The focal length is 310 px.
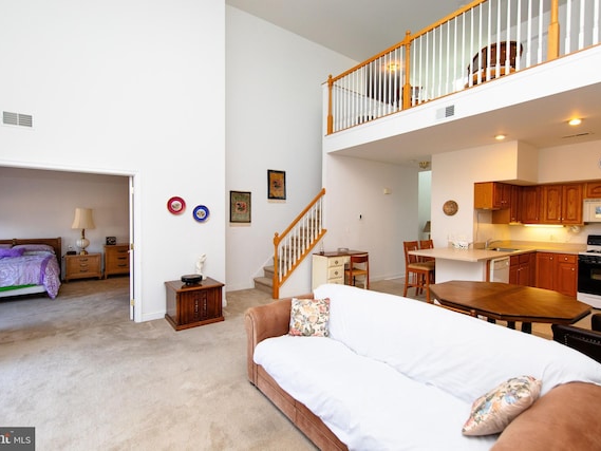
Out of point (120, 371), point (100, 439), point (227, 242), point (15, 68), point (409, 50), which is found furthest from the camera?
point (227, 242)

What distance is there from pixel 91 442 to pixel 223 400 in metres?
0.87

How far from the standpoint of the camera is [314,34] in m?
6.71

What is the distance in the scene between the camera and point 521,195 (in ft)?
19.1

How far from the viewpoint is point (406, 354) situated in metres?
2.04

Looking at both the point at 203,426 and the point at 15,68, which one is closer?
the point at 203,426

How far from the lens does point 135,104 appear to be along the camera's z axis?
164 inches

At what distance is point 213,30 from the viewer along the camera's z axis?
473 cm

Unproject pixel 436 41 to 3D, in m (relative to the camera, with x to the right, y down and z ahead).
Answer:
(2.87, -3.87, 6.43)

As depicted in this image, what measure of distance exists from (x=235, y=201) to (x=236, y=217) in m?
0.31

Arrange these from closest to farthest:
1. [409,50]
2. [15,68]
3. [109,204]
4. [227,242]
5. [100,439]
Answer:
[100,439], [15,68], [409,50], [227,242], [109,204]

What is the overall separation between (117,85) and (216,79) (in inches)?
54.6

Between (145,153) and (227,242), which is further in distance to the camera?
(227,242)

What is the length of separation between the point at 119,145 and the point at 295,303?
324cm

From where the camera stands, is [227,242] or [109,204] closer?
[227,242]

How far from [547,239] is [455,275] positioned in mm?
2499

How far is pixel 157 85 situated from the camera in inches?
169

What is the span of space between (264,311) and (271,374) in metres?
0.53

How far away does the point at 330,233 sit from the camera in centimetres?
606

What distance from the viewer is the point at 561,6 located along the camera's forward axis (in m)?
4.92

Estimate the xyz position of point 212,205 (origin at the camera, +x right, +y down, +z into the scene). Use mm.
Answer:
(-1377, -315, 4778)

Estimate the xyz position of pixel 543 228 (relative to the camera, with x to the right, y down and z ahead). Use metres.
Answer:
(4.58, 0.06, 5.77)

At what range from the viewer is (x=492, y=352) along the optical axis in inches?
66.1
